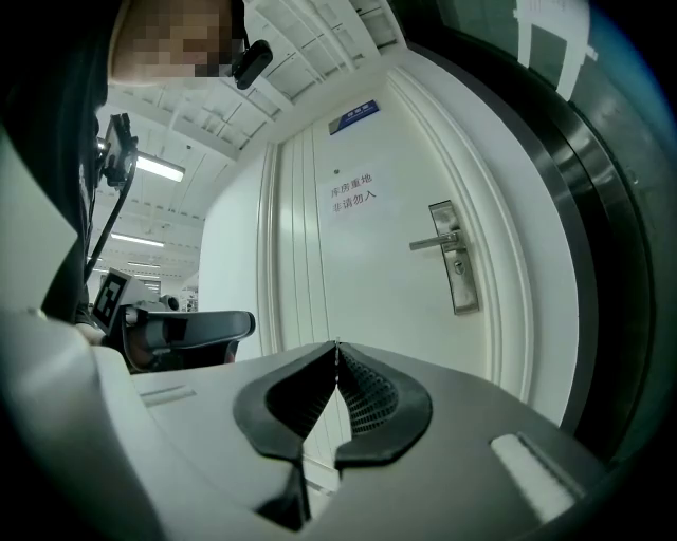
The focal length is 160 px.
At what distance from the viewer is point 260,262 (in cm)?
77.2

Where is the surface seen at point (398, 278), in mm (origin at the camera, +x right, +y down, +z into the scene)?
(190, 38, 481)

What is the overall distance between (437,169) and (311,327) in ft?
2.48

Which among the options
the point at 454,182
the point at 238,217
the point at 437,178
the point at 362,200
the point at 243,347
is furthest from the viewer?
the point at 238,217

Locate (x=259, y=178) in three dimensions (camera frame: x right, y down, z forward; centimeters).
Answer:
(-53.7, -61.1, 95.7)

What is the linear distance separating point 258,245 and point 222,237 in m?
0.64

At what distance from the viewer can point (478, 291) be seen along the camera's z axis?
0.35 m

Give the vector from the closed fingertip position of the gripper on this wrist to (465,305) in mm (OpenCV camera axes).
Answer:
(362, 56, 259)

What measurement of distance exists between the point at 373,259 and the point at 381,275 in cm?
6.0

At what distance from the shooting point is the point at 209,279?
1201mm

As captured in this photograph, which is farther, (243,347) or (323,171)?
(243,347)

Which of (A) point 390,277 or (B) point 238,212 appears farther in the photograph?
(B) point 238,212

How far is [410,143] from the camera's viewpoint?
0.50m

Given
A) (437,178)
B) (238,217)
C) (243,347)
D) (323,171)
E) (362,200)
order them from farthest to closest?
(238,217), (243,347), (323,171), (362,200), (437,178)

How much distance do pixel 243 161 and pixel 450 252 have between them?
5.744 ft

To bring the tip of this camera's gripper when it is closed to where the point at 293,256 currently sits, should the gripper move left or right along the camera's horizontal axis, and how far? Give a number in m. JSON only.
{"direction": "left", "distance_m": 0.198}

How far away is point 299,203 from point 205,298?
129.7cm

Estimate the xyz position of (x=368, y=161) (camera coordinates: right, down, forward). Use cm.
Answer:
(12.9, -43.9, 58.9)

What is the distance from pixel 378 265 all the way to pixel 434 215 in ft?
0.80

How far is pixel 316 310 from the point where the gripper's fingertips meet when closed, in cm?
53.6

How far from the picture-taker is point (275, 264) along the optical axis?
30.46 inches

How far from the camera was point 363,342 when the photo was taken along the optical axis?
1.661 ft

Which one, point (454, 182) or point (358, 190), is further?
point (358, 190)

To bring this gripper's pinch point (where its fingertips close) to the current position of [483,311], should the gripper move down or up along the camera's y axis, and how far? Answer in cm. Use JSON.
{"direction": "down", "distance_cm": 7.0}

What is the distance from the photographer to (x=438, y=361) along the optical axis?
37.9 centimetres

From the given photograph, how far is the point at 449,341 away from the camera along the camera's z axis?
37.6cm

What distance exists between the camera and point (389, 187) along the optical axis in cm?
53.2
